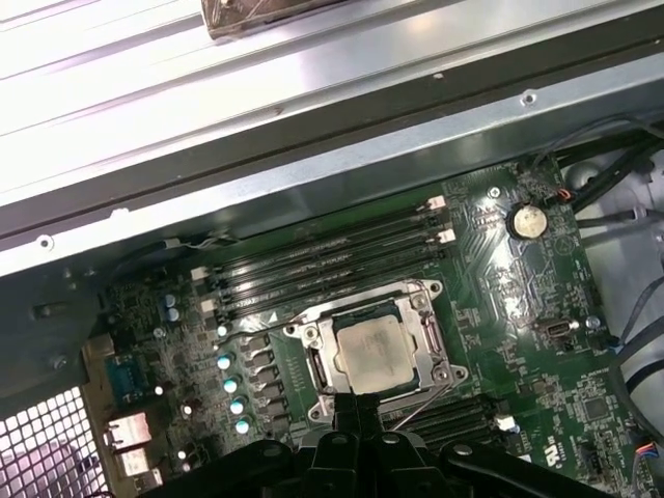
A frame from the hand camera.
Depth comparison of point (36, 386) and point (473, 375): the farther is point (473, 375).
From the look of it, point (134, 481) is 244 mm from the camera.
As the crow flies, point (566, 264) to point (54, 122) is 360 mm.
The estimated depth of point (566, 264) from the camera is 254 mm.
From where the picture was taken, point (54, 122) is about 292 mm away.
The estimated depth of point (408, 240) from the camera is 255 mm.
The camera is separated from point (285, 245) by 258 mm.
